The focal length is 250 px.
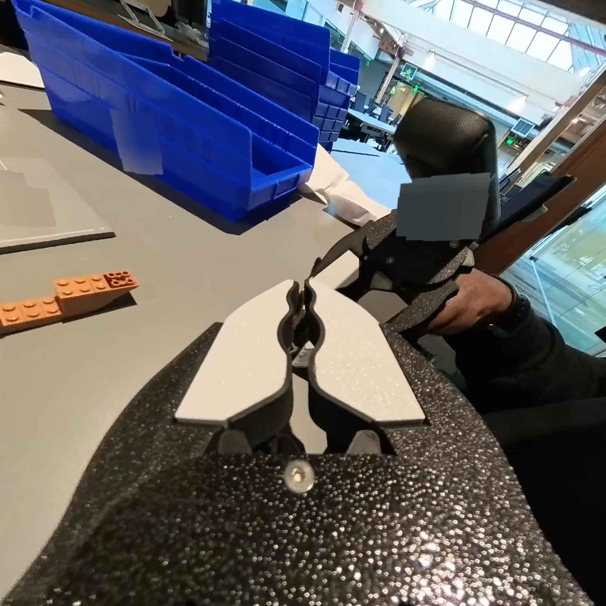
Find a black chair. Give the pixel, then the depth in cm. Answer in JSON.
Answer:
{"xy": [442, 141], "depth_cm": 11.0}

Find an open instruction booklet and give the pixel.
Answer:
(39,210)

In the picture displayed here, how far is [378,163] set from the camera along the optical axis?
3.951 ft

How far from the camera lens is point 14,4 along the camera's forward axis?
0.816 ft

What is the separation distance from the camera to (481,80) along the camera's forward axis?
4.78 meters

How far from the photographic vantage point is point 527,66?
433.9 cm

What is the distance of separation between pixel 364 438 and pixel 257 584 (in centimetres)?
3.2

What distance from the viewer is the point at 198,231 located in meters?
0.27

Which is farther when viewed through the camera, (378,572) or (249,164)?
(249,164)

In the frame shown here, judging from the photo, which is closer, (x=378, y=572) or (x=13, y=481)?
(x=378, y=572)

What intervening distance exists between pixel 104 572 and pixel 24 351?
0.16 m

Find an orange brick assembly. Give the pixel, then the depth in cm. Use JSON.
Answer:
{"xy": [82, 295], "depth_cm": 15.2}

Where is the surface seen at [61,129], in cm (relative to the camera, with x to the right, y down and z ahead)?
(-28.7, -20.6, 30.2)

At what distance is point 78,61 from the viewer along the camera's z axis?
10.10 inches

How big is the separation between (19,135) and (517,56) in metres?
6.95

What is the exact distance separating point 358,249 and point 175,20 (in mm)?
3142

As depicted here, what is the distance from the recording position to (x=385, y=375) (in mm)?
74

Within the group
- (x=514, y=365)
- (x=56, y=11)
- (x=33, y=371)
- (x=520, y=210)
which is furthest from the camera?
(x=520, y=210)

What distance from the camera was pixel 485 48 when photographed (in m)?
4.42

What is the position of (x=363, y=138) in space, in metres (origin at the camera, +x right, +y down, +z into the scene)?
(0.967, -2.639, 4.069)
